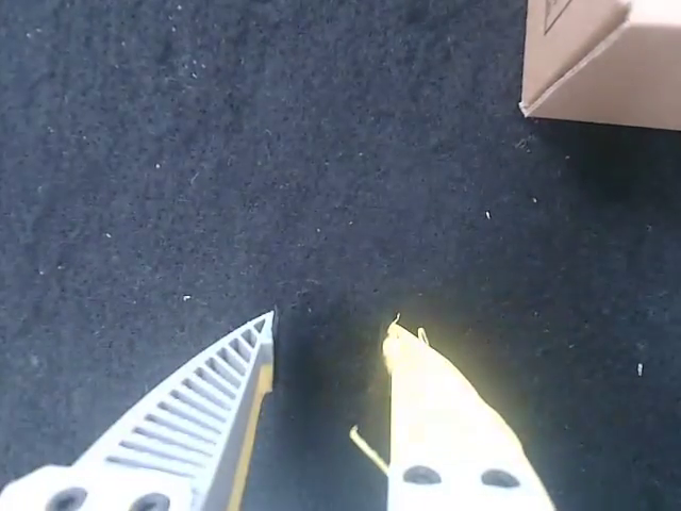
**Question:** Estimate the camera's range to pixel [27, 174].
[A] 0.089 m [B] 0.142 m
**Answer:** [B]

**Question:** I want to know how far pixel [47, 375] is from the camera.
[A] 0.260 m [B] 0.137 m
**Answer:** [B]

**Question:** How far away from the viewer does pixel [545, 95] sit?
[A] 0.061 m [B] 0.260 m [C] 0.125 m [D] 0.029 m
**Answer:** [C]

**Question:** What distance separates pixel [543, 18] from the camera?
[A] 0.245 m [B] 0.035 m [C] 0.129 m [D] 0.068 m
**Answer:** [C]

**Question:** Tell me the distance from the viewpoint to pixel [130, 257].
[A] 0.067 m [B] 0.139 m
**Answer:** [B]

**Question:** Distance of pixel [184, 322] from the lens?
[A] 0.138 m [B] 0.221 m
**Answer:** [A]

